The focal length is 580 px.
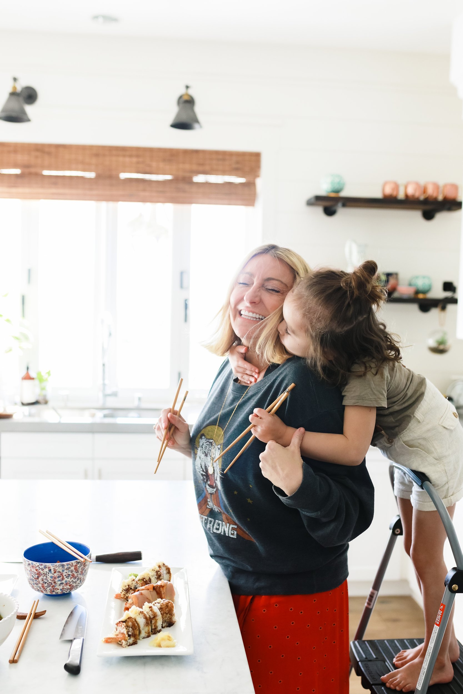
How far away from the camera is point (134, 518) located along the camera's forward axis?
5.17 feet

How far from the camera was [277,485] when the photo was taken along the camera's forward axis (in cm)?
106

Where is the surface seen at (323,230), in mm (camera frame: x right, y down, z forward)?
(571, -720, 3572)

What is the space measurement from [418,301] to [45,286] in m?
2.31

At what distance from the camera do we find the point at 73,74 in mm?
3398

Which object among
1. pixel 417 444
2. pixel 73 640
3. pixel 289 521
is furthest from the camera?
pixel 417 444

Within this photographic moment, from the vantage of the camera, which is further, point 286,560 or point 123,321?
point 123,321

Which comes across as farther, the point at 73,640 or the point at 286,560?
the point at 286,560

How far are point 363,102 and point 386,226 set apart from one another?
0.76 meters

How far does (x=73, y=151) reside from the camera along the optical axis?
3436mm

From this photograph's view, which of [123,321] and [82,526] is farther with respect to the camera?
[123,321]

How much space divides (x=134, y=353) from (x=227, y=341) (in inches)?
92.2

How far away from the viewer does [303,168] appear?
353cm

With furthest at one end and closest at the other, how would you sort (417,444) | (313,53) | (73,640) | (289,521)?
(313,53) > (417,444) > (289,521) > (73,640)

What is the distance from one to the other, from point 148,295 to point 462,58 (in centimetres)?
216

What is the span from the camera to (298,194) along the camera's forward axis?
3.54m

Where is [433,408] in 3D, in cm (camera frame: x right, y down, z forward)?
(50, 15, 143)

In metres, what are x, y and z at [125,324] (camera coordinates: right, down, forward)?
(-0.69, -0.14, 3.73)

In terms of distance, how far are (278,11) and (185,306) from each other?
1746 mm

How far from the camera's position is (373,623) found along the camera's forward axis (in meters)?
2.93

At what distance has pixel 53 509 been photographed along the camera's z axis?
161cm

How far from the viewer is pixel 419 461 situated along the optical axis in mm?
1421

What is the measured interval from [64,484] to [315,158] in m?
2.55
